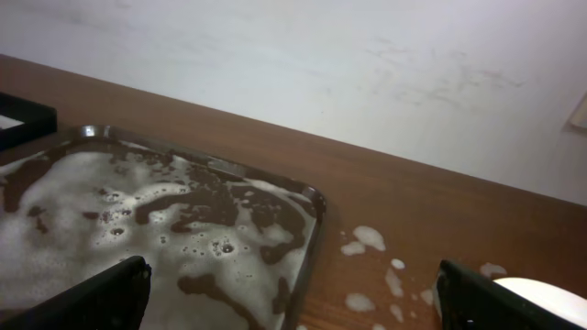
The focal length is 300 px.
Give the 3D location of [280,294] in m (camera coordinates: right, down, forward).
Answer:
(-0.010, 0.124, 0.281)

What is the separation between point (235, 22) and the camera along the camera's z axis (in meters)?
0.580

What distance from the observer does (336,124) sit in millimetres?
620

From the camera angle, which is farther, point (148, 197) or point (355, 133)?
point (355, 133)

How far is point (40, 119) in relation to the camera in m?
0.414

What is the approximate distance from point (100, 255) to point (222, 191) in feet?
0.522

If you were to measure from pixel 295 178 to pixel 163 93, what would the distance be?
16.40 inches

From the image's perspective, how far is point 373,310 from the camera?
0.940 ft

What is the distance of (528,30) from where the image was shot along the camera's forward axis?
0.468 meters

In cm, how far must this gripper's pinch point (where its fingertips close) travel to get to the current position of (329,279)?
23.6

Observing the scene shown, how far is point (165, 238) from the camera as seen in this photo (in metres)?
0.314

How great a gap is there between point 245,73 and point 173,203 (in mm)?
353

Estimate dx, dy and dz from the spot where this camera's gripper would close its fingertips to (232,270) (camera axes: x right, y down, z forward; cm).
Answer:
(-5.8, 7.2, 20.0)

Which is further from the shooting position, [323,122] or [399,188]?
[323,122]

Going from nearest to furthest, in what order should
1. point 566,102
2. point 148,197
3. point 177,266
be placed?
point 177,266 → point 148,197 → point 566,102

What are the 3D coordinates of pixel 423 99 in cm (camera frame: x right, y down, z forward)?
(24.8, -12.1, 55.5)

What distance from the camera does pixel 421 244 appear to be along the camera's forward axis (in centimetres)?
38.6

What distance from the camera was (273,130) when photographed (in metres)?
0.624

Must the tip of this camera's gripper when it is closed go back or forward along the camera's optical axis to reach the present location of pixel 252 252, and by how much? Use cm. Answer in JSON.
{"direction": "forward", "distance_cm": 22.5}

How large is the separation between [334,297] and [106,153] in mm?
372

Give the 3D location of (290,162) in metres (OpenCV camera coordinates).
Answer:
(-0.001, -0.002, 0.516)

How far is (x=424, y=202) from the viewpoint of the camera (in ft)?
1.563

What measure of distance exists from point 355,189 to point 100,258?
34.9 cm

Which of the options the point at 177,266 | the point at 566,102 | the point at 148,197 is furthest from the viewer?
the point at 566,102

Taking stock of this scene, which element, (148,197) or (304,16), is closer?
(148,197)

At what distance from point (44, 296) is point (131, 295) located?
0.755 ft

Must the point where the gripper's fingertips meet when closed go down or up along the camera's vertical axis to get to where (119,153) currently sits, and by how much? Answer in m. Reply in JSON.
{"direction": "up", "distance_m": 0.050}
